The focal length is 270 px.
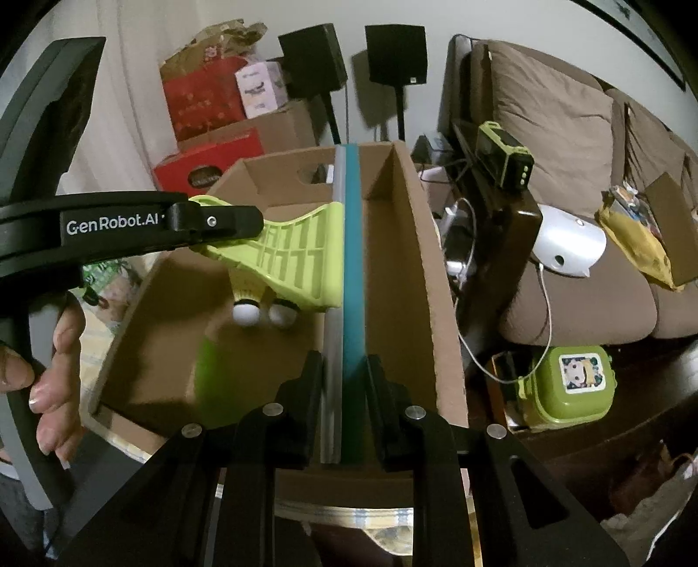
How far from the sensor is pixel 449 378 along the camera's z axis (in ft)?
0.379

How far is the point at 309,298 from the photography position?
0.145 m

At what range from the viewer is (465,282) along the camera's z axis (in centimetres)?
53.8

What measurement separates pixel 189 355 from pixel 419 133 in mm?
1109

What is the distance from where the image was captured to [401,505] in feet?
0.267

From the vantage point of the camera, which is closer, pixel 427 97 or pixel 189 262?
pixel 189 262

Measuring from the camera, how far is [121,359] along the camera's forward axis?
0.148 metres

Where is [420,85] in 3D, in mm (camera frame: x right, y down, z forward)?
(302, -782, 780)

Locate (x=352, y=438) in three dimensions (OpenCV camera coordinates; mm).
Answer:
(4, 65, 104)

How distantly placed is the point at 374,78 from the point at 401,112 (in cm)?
15.8

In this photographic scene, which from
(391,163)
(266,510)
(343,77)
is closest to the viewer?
(266,510)

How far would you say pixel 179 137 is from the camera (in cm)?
61.5

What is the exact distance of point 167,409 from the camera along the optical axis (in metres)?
0.186

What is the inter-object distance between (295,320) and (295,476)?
0.173 metres

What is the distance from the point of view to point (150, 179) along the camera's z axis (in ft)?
1.706

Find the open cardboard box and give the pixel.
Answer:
[410, 279]

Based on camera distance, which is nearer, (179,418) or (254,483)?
(254,483)

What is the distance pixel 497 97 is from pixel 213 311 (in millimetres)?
894
